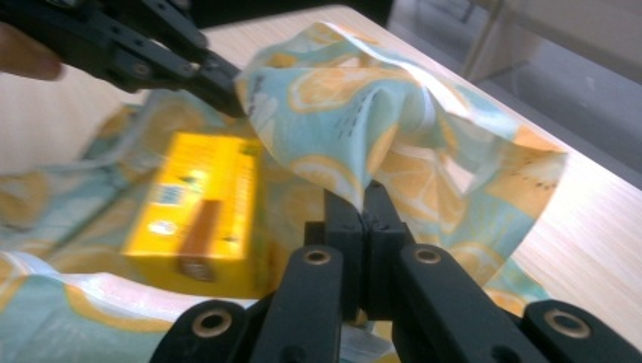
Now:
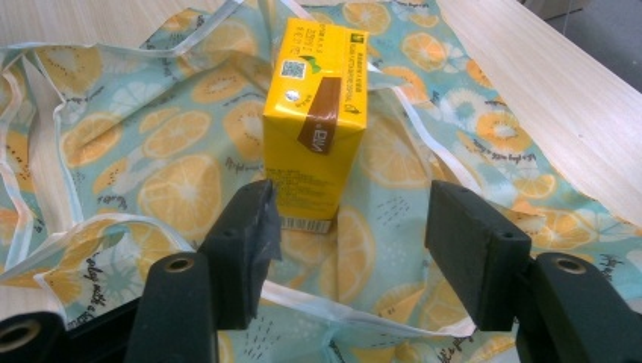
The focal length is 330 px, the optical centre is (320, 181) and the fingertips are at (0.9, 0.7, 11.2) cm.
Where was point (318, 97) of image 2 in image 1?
[192, 227]
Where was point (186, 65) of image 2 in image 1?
[127, 169]
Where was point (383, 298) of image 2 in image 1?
out of view
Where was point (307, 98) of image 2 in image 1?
[180, 228]
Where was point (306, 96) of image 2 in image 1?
[180, 225]
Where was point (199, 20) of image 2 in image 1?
[135, 117]
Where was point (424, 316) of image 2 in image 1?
out of view
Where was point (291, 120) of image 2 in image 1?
[159, 257]
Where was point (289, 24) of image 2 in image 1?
[180, 142]
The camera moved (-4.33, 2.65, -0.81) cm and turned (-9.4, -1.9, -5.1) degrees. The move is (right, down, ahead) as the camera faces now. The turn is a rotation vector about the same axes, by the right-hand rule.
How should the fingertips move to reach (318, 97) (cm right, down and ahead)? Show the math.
In image 1: (192, 227)
Lens distortion: small
With the camera's turn undone = (192, 227) rotated by (9.4, 1.9, 5.1) degrees = (204, 162)
Shift in x = 204 − 318 = -114 px
Pixels from centre = 204 − 320 = -116 px
Depth = (focal length × move right − pixels from centre × move ahead) ÷ shift = (330 × (-4.33) − (-116) × (-0.81)) ÷ (-114) = (-1428.9 − 93.96) ÷ (-114) = -1522.86 ÷ (-114) = 13.4 cm
Right of the camera = (x − centre x) × depth ÷ focal length = (318 − 320) × 13.4 ÷ 330 = -0.1 cm
Down from the camera = (y − centre y) × depth ÷ focal length = (97 − 181) × 13.4 ÷ 330 = -3.4 cm
From the fingertips = (right, down, depth) − fingertips = (-0.1, -3.4, 13.4) − (0.9, 0.7, 11.2) = (-1.0, -4.1, 2.2) cm
Would the fingertips close on that exact spot? no
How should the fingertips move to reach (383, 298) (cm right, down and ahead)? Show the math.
In image 1: out of view, so can't triangulate
Depth by eye ≈ 16.3 cm
Right of the camera = (x − centre x) × depth ÷ focal length = (383 − 320) × 16.3 ÷ 330 = 3.1 cm
Down from the camera = (y − centre y) × depth ÷ focal length = (298 − 181) × 16.3 ÷ 330 = 5.8 cm
From the fingertips = (right, down, depth) − fingertips = (3.1, 5.8, 16.3) − (0.9, 0.7, 11.2) = (2.2, 5.1, 5.1) cm
Would the fingertips close on that exact spot? no
